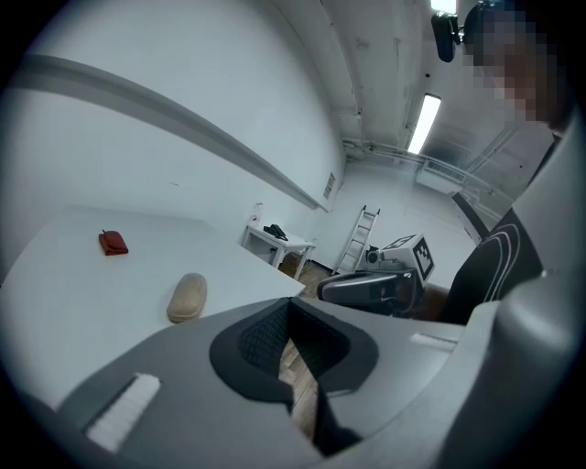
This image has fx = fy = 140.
Looking at point (227, 156) and point (243, 238), what sits nearer the lens is point (227, 156).
From the viewpoint of this photo, point (344, 248) is 3.1m away.
The estimated depth of point (380, 227) from the camera is 2.8m.
Taking depth into account, point (227, 156) and point (243, 238) are 0.9m apart.
Along the camera's viewing axis, point (191, 187) is 0.9m out.
The vector from point (380, 227) to point (191, 187) has a length of 3.4m.
The depth at point (406, 229) is 2.6m.
